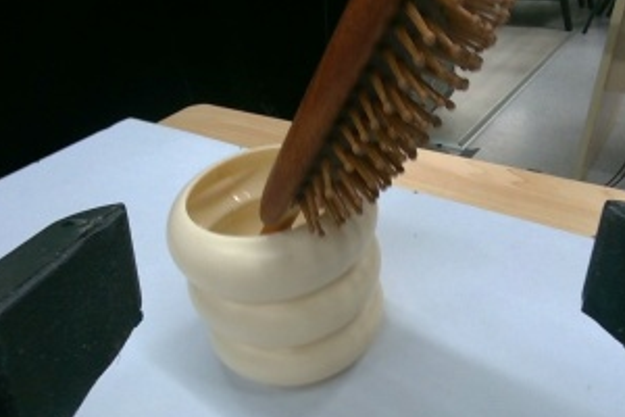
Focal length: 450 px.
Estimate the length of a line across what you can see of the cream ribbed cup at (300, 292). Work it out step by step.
True size ≈ 12.9 cm
Opposite edges: (239, 152), (337, 374)
Size in the image = √((337 − 239)² + (374 − 152)²) = 243 px
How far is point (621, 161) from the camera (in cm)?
157.9
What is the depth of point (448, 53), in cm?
12.5
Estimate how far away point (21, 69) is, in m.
1.026
